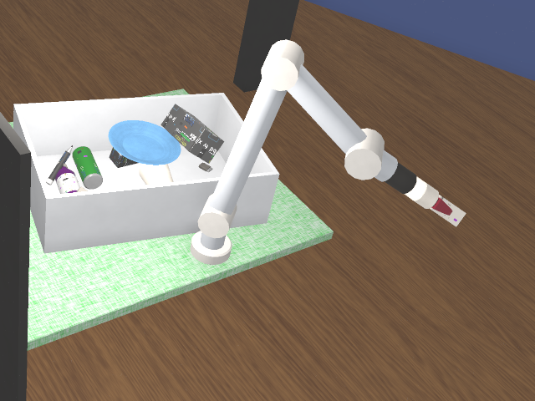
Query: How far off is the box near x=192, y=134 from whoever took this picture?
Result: 6.7 ft
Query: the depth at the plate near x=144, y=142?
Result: 7.0 ft
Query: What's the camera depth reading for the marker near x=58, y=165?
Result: 6.9 ft
